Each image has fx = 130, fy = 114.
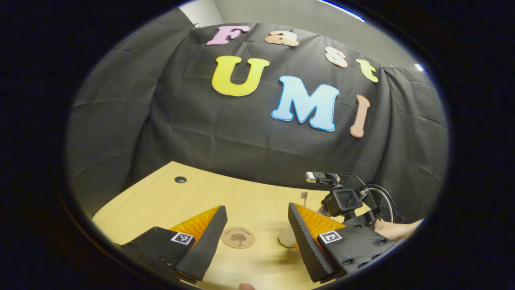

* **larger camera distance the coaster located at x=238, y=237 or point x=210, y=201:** Point x=210, y=201
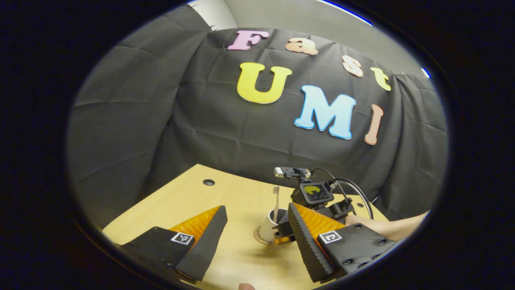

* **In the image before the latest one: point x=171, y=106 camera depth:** 70.0 centimetres
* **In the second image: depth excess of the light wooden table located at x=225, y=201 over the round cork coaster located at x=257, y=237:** 17.4 centimetres
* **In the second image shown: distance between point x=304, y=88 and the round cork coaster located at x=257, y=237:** 95.8 centimetres
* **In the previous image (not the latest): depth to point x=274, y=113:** 74.9 centimetres
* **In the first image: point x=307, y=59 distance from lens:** 67.0 centimetres
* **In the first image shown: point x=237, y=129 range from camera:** 76.9 centimetres
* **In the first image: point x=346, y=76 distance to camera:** 66.5 centimetres
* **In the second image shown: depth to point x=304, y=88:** 74.7 centimetres
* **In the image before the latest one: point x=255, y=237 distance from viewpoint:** 30.9 centimetres
